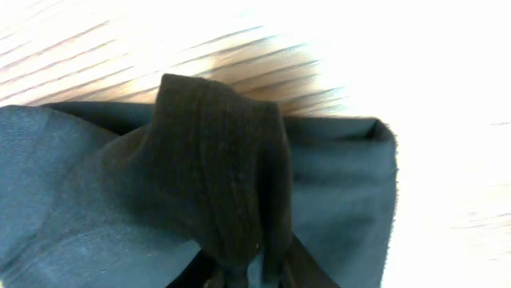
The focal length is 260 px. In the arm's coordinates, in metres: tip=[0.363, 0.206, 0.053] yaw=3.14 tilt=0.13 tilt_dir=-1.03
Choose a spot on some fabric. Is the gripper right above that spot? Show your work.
Fabric: pixel (88, 147)
Going straight down, the gripper lands at: (260, 170)
Error right in the image ≈ -0.090 m
Error up in the image ≈ 0.018 m
Image right, in the arm's axes = (cos(yaw), sin(yaw)) = (cos(3.14), sin(3.14)) = (-1.000, 0.002)
Image up, in the arm's axes = (-sin(yaw), cos(yaw)) = (-0.002, -1.000)
Move = error right × image right + error up × image up = -0.090 × (-1.000, 0.002) + 0.018 × (-0.002, -1.000) = (0.090, -0.018) m
Target = tip + move = (0.363, 0.206) + (0.090, -0.018) = (0.453, 0.188) m
Length of the move = √(0.090² + (-0.018)²) = 0.092 m
Lined up (within 0.02 m)? 0.092 ≥ 0.02, so no
